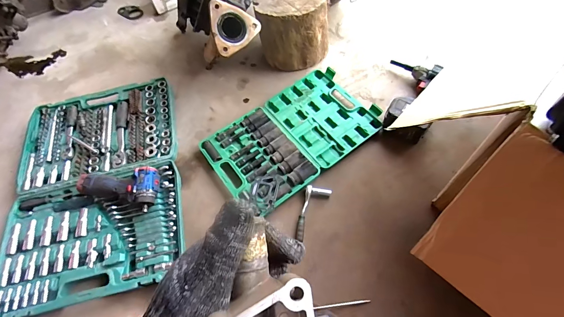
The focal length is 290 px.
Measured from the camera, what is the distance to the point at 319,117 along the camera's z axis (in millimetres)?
871

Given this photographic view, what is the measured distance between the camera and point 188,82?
39.77 inches

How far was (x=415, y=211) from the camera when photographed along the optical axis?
716mm

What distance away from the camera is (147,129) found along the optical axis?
0.88 meters

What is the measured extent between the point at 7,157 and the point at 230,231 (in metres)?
1.12

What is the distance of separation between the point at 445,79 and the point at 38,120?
1195 millimetres

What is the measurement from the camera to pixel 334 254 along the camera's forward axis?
69.3 cm

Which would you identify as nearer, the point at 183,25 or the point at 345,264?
the point at 345,264

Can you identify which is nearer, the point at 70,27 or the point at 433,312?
the point at 433,312

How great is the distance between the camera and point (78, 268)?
0.70 meters

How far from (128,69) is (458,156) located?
1136 mm

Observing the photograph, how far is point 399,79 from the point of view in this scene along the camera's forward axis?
0.93 meters

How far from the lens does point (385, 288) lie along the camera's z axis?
0.66m

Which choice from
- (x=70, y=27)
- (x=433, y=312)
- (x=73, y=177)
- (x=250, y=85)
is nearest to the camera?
(x=433, y=312)

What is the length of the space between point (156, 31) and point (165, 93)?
0.42 metres

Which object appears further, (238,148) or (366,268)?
(238,148)

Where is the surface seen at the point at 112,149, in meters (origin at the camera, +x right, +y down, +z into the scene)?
(-0.500, -0.027, 0.855)

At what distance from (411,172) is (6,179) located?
1197mm

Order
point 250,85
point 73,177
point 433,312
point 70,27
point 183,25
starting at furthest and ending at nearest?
point 70,27, point 183,25, point 250,85, point 73,177, point 433,312

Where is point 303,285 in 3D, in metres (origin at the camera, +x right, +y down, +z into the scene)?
(0.013, 0.080, 0.183)

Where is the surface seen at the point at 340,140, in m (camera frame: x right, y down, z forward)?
(0.166, -0.053, 0.827)

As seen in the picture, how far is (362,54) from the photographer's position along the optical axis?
3.307ft

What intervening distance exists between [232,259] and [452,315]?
0.62 meters
